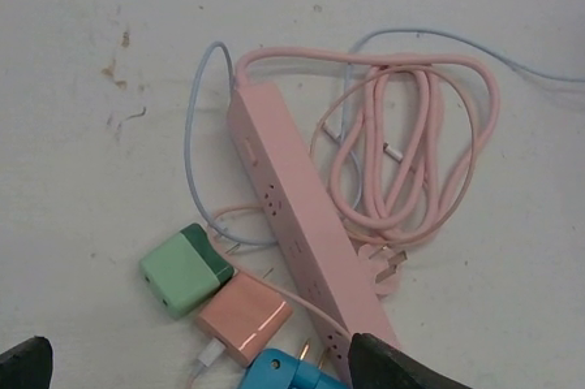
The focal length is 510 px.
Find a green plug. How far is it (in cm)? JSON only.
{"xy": [185, 271], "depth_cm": 30.2}
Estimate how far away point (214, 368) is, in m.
0.310
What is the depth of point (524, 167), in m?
0.401
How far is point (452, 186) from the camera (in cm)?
38.3
